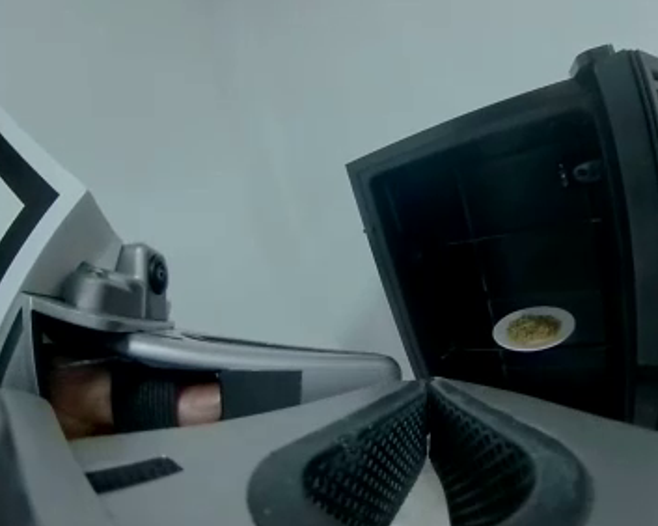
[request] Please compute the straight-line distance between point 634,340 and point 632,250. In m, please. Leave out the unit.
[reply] 0.11
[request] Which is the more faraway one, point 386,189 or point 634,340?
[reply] point 386,189
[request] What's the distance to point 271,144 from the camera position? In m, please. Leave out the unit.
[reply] 1.02
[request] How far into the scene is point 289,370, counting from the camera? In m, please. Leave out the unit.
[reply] 0.10
